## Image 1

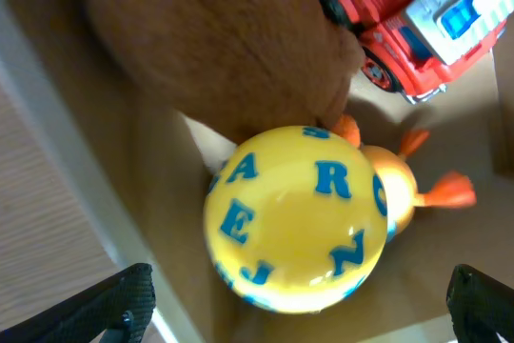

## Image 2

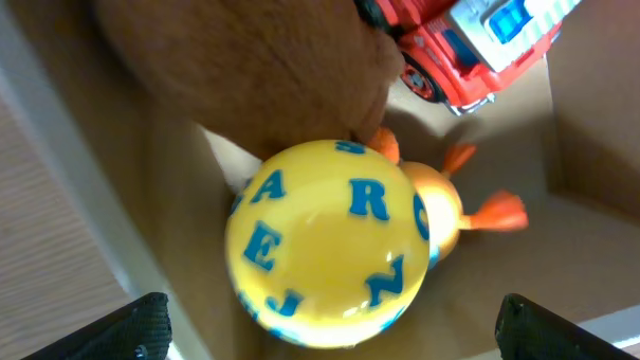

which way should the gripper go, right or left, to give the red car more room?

Left

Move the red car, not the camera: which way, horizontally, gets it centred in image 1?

Left

